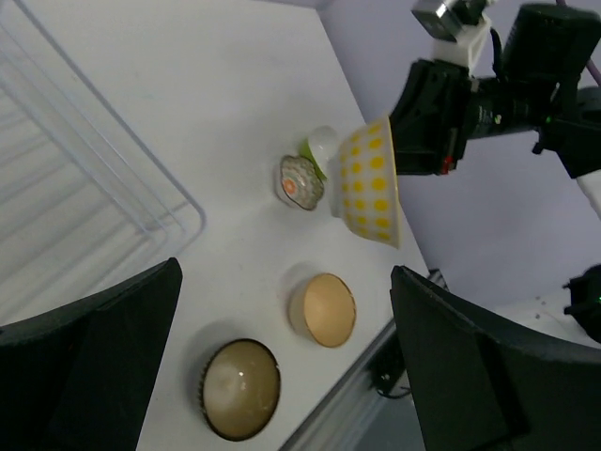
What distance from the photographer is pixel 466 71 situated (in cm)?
32.3

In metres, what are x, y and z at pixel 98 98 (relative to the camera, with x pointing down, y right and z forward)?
(-0.163, -0.252, 0.457)

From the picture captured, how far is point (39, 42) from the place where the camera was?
426 millimetres

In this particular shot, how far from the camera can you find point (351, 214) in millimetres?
288

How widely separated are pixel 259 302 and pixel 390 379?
0.32 m

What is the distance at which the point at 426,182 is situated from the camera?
0.88 metres

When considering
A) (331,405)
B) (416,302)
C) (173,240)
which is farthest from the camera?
(331,405)

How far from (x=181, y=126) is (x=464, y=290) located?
30.36 inches

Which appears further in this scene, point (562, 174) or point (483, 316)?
point (562, 174)

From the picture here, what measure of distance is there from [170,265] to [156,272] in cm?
1.2

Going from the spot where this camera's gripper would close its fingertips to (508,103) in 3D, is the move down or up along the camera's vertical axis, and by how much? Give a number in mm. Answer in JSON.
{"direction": "up", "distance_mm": 137}

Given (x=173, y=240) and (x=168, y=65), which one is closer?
(x=173, y=240)

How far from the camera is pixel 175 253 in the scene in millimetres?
477

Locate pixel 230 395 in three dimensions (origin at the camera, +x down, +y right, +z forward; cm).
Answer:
(21.4, -8.8, 46.9)

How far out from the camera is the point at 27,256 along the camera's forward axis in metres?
0.37

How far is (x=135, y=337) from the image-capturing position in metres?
0.11

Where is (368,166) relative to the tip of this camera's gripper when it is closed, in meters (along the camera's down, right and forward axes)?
(-0.063, 0.057, 0.122)

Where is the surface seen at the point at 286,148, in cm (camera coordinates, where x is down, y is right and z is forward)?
(-14.4, -2.2, 67.1)

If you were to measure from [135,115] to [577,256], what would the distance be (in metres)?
0.85

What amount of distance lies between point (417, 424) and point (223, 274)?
522 millimetres

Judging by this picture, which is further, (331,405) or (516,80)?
(331,405)

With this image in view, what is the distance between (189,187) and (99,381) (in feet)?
1.47

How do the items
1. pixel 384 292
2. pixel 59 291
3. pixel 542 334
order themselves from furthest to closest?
1. pixel 384 292
2. pixel 59 291
3. pixel 542 334

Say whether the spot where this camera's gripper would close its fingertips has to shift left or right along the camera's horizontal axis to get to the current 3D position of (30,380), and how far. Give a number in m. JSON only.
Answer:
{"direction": "left", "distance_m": 0.044}

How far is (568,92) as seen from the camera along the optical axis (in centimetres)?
33.8

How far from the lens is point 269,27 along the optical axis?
726mm

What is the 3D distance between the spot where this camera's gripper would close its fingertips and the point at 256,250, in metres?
0.42
